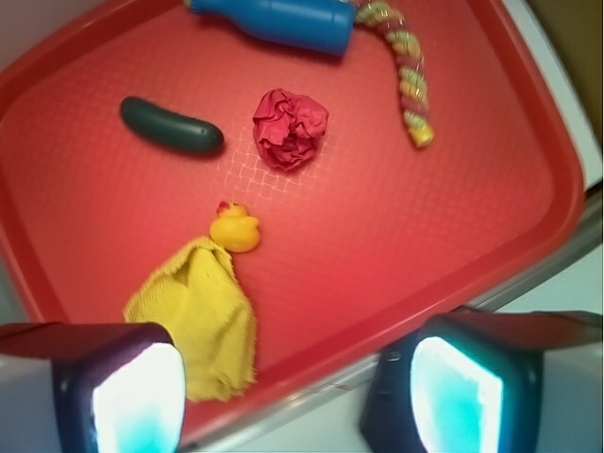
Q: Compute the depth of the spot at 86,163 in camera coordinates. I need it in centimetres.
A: 22.3cm
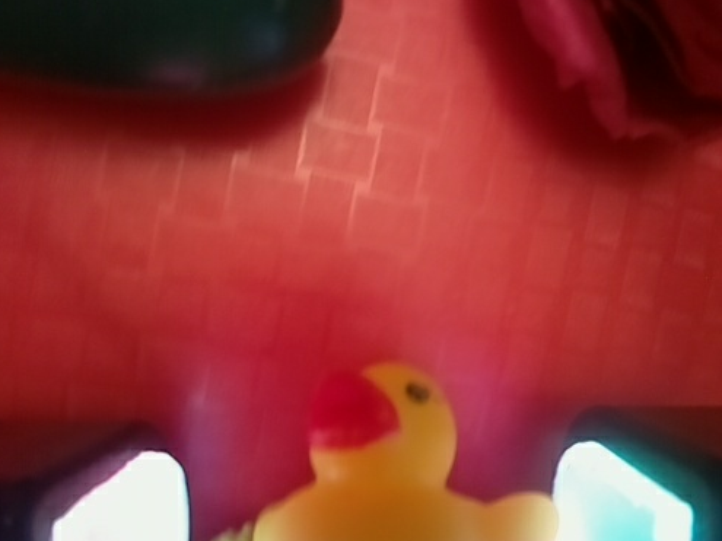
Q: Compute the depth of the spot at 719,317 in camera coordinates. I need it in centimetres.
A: 7.8cm
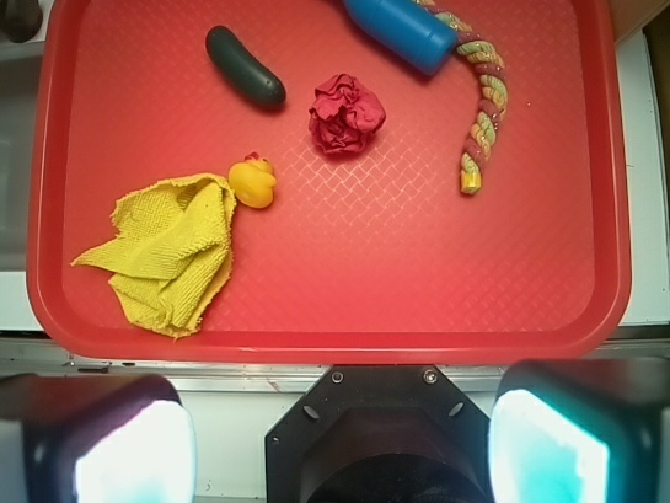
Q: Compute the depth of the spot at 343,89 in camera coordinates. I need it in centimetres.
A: 24.4cm
